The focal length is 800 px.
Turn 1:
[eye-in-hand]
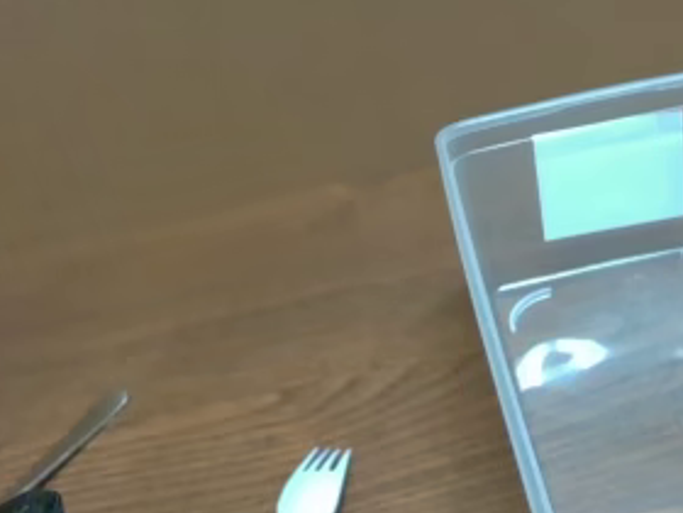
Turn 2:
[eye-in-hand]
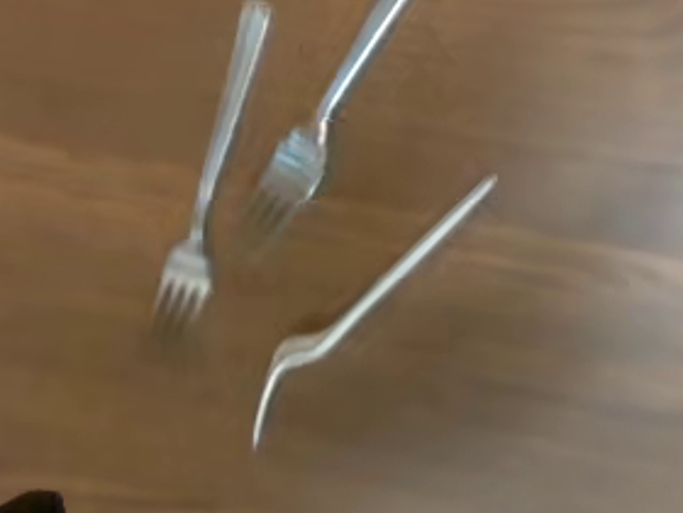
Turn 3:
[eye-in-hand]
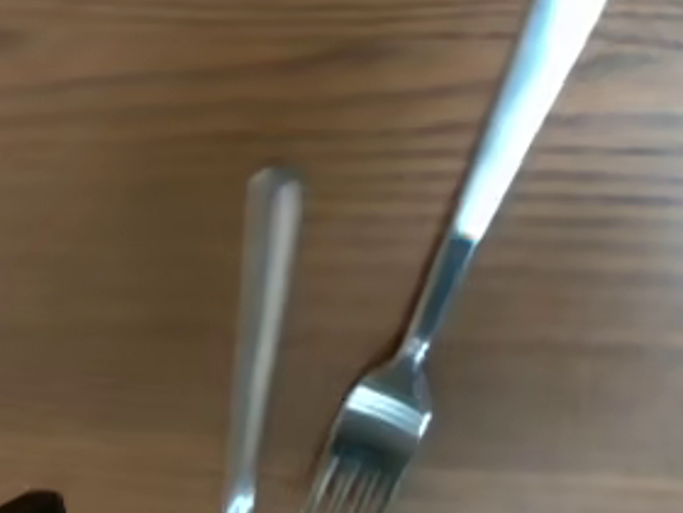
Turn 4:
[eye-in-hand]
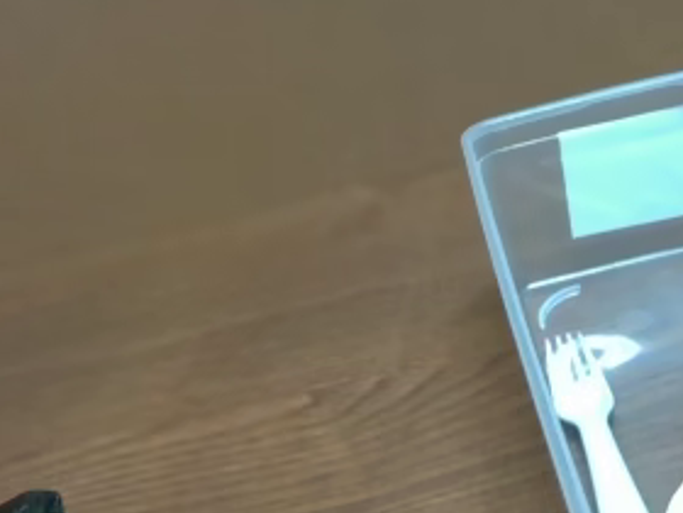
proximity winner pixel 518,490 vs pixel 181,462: pixel 518,490
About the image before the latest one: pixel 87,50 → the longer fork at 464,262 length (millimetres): 126
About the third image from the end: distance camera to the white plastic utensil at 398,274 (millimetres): 374
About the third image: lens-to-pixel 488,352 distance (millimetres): 228
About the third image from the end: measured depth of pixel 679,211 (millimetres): 340
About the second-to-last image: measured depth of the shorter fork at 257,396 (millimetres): 247
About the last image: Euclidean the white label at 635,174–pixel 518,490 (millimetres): 183
